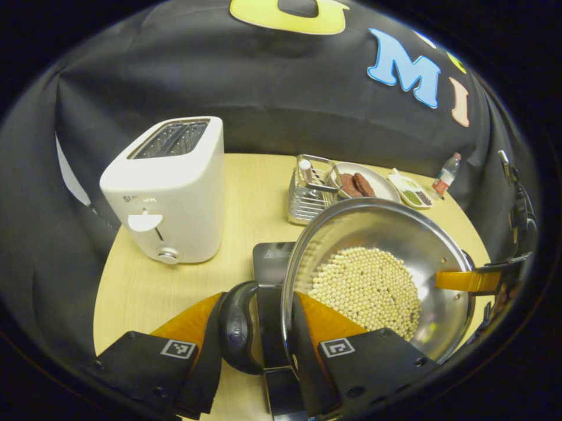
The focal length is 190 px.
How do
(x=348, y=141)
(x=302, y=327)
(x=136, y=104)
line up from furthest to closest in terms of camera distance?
(x=348, y=141), (x=136, y=104), (x=302, y=327)

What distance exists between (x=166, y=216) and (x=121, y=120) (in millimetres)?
477

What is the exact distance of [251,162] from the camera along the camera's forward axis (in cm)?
51.4

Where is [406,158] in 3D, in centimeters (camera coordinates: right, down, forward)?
(52.9, -23.8, 61.8)

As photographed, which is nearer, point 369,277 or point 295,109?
point 369,277

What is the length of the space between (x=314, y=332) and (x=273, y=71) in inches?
21.40

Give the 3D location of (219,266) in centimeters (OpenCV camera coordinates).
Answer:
(-9.6, 10.2, 27.4)

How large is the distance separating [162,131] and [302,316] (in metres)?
0.346

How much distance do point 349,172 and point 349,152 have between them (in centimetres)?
10.9

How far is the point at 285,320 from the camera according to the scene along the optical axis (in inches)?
4.07

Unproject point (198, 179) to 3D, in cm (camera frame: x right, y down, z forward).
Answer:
(-8.0, -3.5, 16.8)

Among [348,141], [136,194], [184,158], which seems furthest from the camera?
[348,141]

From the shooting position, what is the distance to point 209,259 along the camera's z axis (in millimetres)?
279

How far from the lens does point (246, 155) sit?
536 mm

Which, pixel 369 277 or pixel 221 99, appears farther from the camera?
pixel 221 99

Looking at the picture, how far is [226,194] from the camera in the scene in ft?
1.311

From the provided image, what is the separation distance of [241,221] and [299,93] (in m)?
0.408

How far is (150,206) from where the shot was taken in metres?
0.153

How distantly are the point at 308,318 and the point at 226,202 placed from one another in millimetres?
326

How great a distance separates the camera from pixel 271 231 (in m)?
0.347

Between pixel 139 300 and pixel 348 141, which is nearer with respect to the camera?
pixel 139 300

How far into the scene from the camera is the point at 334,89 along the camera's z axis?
1.331 feet

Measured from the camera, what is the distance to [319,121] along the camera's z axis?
1.593ft
